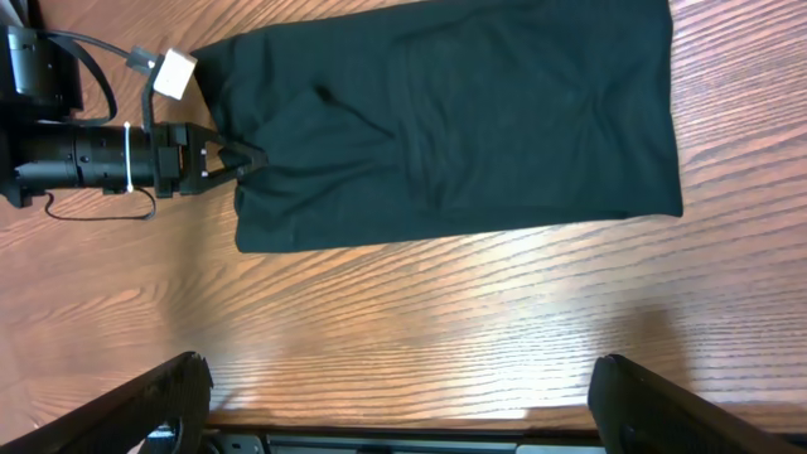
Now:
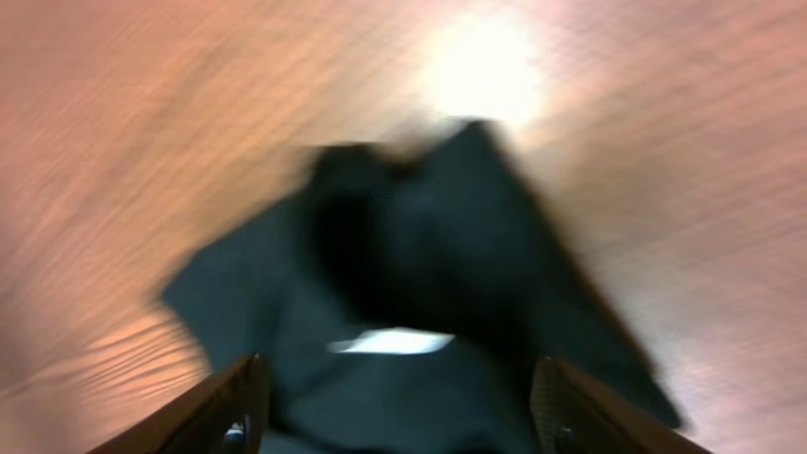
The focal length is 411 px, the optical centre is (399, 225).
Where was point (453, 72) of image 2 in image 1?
out of view
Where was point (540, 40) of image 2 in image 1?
out of view
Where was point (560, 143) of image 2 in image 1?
out of view
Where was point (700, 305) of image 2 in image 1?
[770, 68]
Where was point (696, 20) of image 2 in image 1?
out of view
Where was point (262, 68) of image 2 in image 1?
out of view
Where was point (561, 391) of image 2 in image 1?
on the gripper
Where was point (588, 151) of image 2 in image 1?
out of view
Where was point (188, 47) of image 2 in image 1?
out of view
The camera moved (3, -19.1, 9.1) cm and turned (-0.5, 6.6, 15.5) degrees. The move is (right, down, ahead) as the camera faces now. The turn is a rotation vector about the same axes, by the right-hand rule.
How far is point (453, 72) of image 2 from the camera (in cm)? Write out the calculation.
In image 1: out of view, so can't triangulate
Depth ≈ 18.7 cm
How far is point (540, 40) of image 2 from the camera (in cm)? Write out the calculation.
In image 1: out of view, so can't triangulate
Depth ≈ 17.4 cm
